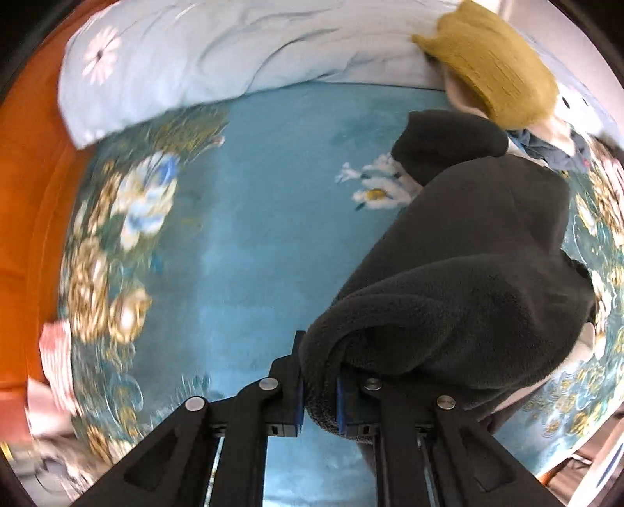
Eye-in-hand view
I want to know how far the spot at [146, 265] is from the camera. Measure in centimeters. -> About 28.2 centimeters
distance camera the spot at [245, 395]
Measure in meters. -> About 0.068 meters
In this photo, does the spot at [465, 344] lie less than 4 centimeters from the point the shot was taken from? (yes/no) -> No
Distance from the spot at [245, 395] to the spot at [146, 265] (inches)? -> About 11.9 inches
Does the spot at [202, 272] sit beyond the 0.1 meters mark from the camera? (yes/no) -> Yes
